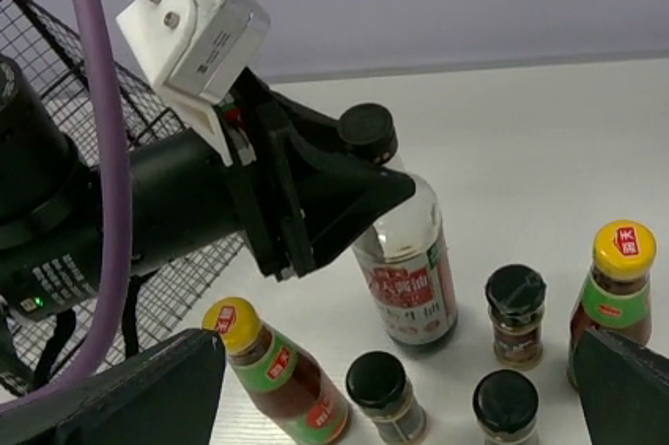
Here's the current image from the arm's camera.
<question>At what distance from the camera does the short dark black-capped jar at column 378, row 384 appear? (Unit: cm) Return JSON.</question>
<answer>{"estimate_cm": 41.0}</answer>
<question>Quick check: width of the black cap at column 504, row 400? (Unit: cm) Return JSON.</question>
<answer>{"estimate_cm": 4.0}</answer>
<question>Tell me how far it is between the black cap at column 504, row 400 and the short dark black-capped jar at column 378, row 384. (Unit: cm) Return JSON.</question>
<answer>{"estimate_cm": 8.2}</answer>
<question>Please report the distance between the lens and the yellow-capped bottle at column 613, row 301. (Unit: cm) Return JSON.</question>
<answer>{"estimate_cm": 35.9}</answer>
